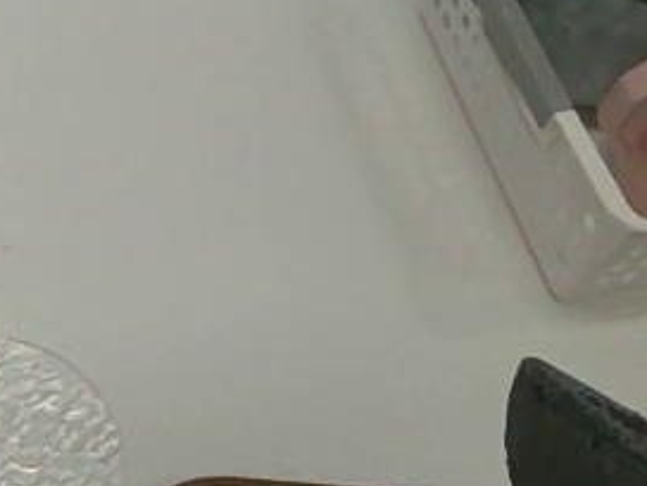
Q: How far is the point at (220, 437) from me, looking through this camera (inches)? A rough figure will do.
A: Approximately 17 in.
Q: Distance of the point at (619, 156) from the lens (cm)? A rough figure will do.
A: I'd estimate 51 cm.
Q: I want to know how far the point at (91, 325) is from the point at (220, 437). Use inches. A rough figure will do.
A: It comes to 3 in.
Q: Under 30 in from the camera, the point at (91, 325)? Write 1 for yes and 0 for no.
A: 1
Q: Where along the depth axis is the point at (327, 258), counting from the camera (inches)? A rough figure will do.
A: Depth: 19 in.
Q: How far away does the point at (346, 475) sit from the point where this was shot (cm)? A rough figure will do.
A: Close to 43 cm.
